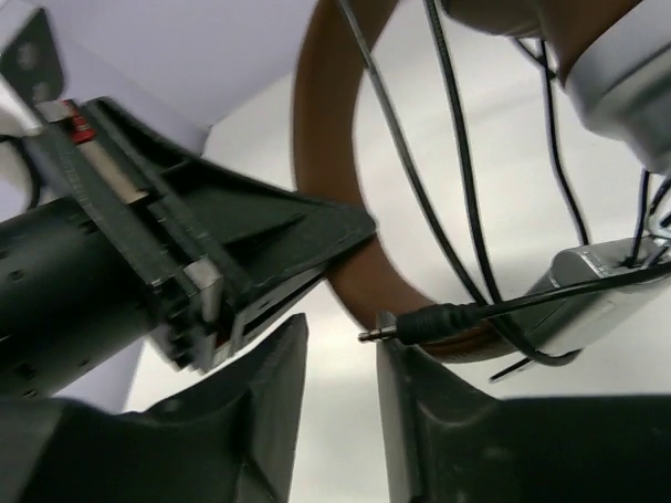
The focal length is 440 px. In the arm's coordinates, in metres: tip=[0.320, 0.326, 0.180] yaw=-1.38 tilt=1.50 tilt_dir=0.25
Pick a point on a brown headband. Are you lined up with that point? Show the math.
Brown headband: pixel (367, 282)
Going straight down, the gripper lands at: (522, 416)
Error right in the image ≈ 0.000 m
Error up in the image ≈ 0.025 m
Image right, in the arm's axes = (cos(yaw), sin(yaw)) = (cos(-1.38), sin(-1.38)) = (0.190, -0.982)
Image up, in the arm's axes = (-sin(yaw), cos(yaw)) = (0.982, 0.190)
Move = error right * image right + error up * image up = 0.000 * (0.190, -0.982) + 0.025 * (0.982, 0.190) = (0.025, 0.005) m
Goal = tip + move = (0.320, 0.326) + (0.025, 0.005) = (0.345, 0.331) m
Length of the move = sqrt(0.025^2 + 0.005^2) = 0.025 m
Lined up (within 0.02 m)? 0.025 >= 0.02, so no
